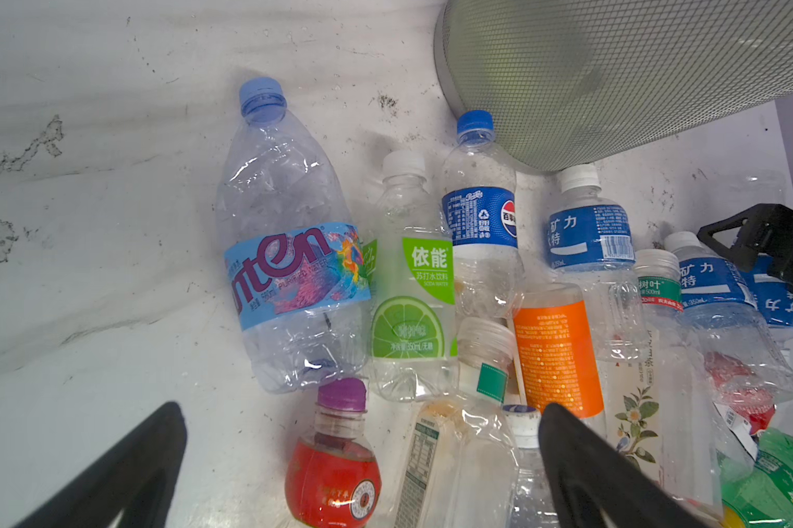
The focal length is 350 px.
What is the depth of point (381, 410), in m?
0.261
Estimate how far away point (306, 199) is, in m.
0.224
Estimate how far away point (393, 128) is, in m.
0.315
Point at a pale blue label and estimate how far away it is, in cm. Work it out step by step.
Position in the image: (713, 282)
Edge pixels: (716, 256), (718, 302)
Apparent size = √((718 − 716)² + (302 − 256)²) = 46 px
Physical size ≈ 4.6 cm
Depth = focal length × physical size / apparent size = 350 × 4.6 / 46 = 35.0 cm
